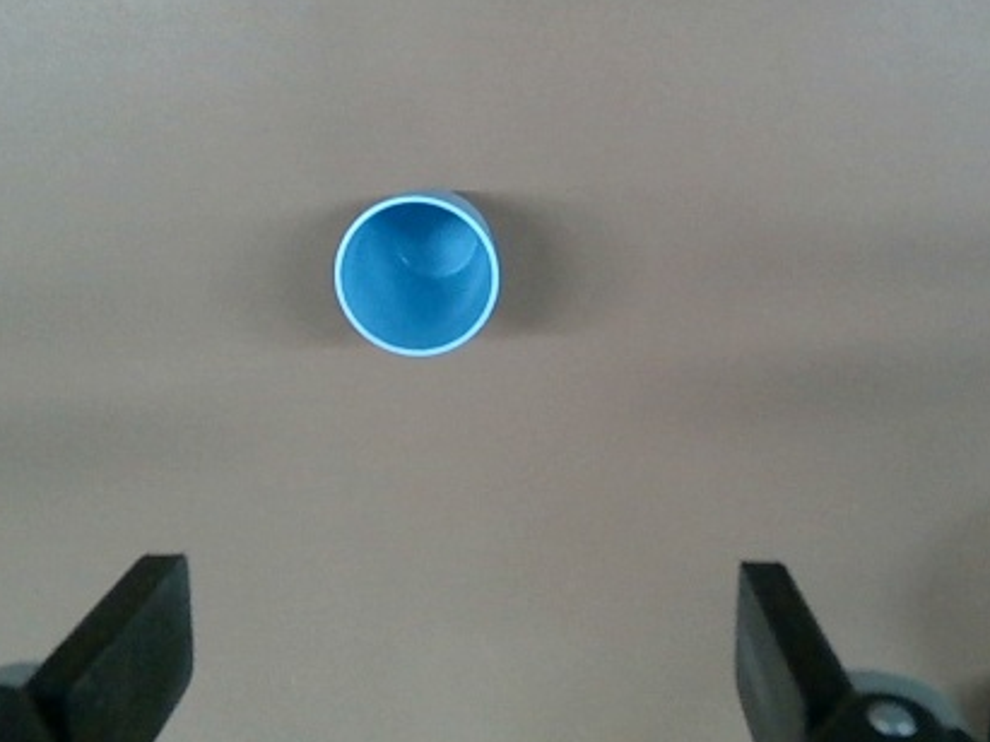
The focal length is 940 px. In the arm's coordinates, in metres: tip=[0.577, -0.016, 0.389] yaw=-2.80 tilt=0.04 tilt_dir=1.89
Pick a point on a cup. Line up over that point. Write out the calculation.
Cup: pixel (417, 266)
Where the gripper would land: (509, 239)
Error right in the picture ≈ -0.054 m
Error up in the picture ≈ -0.015 m
Picture right, in the arm's axes = (cos(yaw), sin(yaw)) = (cos(-2.80), sin(-2.80)) = (-0.942, -0.335)
Picture up, in the arm's axes = (-sin(yaw), cos(yaw)) = (0.335, -0.942)
Move = error right × picture right + error up × picture up = -0.054 × (-0.942, -0.335) + (-0.015) × (0.335, -0.942) = (0.046, 0.032) m
New position = tip + move = (0.577, -0.016) + (0.046, 0.032) = (0.623, 0.016) m
Distance to move = √(0.046² + 0.032²) = 0.056 m
Lined up already (within 0.02 m)? 0.056 ≥ 0.02, so no
